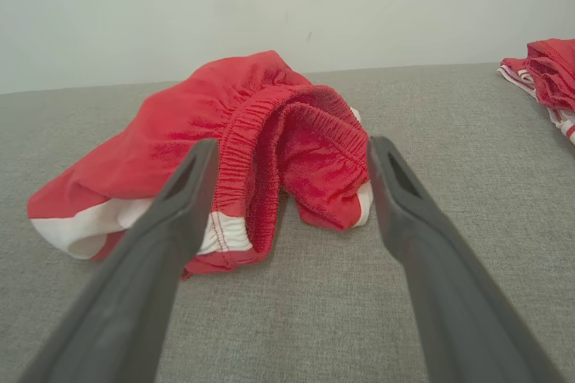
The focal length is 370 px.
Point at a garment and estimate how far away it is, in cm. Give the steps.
Position in the image: (279, 120)
Edge pixels: (38, 231), (357, 117)
Apparent size = sqrt((357 - 38)^2 + (231 - 117)^2) = 339 px
Physical size ≈ 19.7 cm
Distance from the camera = focal length * physical size / apparent size = 370 * 19.7 / 339 = 21.5 cm
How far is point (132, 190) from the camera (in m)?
0.178
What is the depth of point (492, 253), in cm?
19.5
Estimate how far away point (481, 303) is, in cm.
6.2
